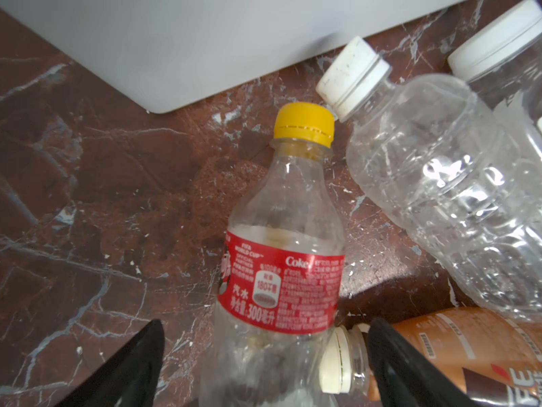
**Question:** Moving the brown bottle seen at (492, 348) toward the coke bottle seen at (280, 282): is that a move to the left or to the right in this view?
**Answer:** left

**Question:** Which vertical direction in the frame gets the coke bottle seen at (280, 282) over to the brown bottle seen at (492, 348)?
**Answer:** down

